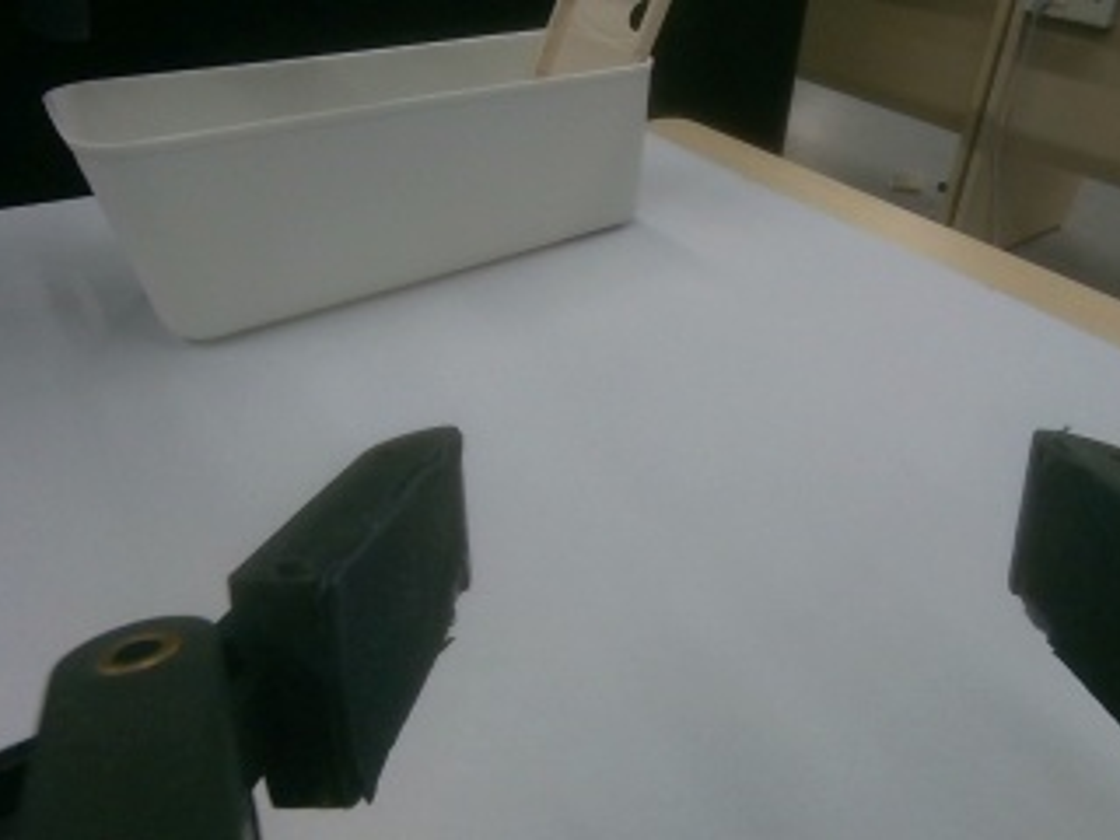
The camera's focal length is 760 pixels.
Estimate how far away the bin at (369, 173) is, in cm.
35.8
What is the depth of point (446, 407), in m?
0.32
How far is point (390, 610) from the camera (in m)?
0.07
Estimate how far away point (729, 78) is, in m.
1.36
